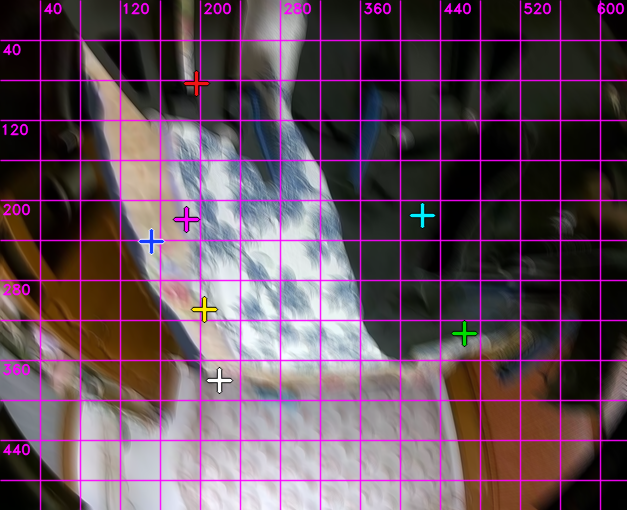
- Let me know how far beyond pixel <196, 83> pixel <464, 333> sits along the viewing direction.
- 22.1 centimetres
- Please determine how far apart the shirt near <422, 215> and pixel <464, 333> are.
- 23.7 centimetres
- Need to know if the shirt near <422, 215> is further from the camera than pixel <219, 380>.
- No
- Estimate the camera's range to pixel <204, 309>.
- 69.1 centimetres
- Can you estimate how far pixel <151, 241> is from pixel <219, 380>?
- 159.7 centimetres
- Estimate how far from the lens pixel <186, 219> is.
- 46.5 centimetres
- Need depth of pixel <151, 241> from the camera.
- 50.6 centimetres
